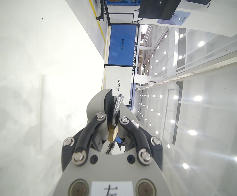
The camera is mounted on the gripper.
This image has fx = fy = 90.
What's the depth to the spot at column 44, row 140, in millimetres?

It's roughly 229 millimetres from the lens.

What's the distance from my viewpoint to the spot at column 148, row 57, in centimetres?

Maybe 666.4 centimetres.

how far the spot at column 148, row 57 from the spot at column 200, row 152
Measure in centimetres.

It's about 630.1 centimetres.

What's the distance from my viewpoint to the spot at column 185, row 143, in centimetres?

Somewhere near 392.7 centimetres.

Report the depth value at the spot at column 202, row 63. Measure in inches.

132.0 inches from the camera.

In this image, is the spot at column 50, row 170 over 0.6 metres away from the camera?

Nope.

